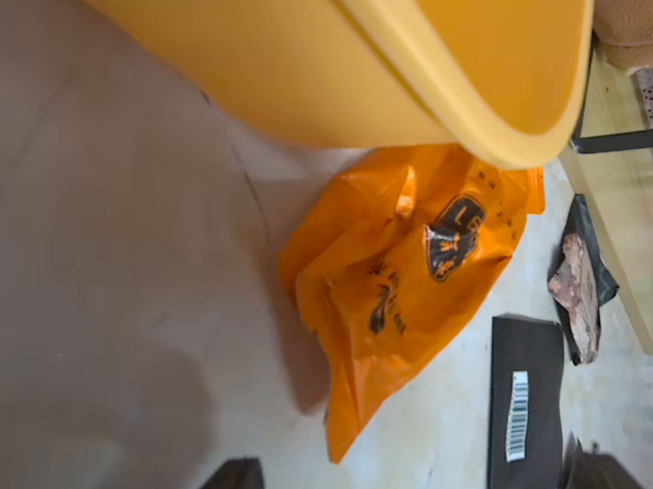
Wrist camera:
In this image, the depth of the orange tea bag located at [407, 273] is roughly 0.138 m.
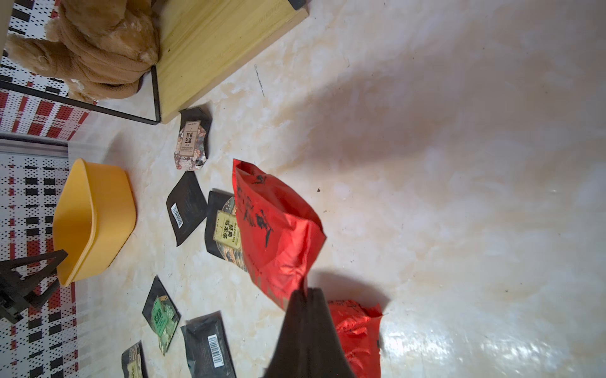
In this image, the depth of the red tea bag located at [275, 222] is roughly 0.093 m.
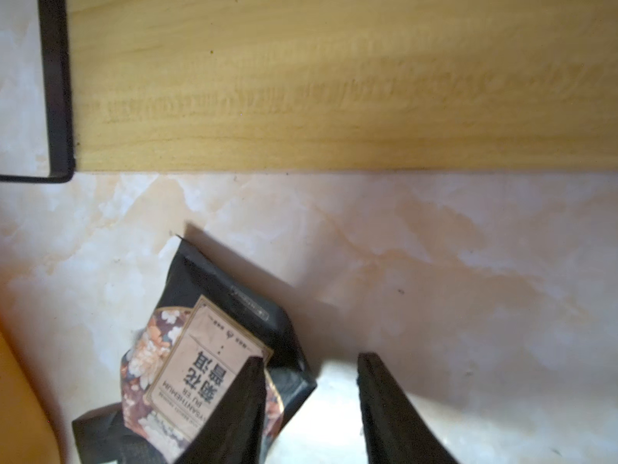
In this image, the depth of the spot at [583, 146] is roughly 0.071 m.
